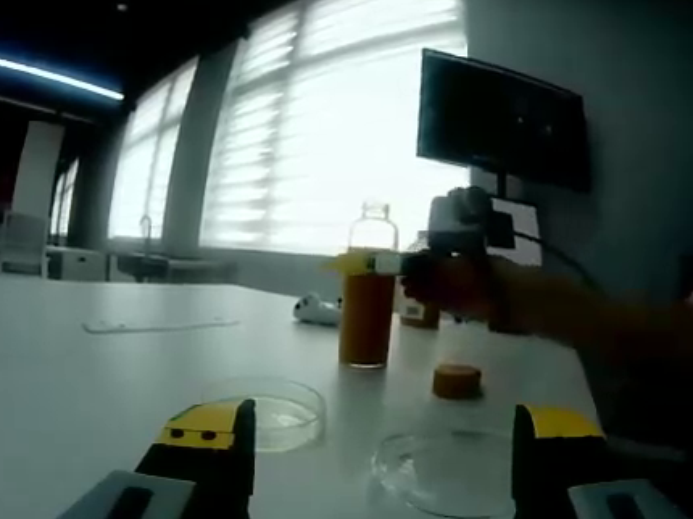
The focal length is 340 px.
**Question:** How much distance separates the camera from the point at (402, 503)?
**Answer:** The point at (402, 503) sits about 16 cm away.

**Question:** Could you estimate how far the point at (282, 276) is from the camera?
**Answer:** Depth: 182 cm.

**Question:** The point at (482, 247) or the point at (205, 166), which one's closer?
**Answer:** The closer one is the point at (482, 247).

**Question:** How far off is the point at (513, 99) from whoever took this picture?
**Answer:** Maybe 93 cm.

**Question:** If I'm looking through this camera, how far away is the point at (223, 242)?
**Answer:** About 214 cm.

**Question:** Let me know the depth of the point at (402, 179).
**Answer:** It's about 148 cm away.

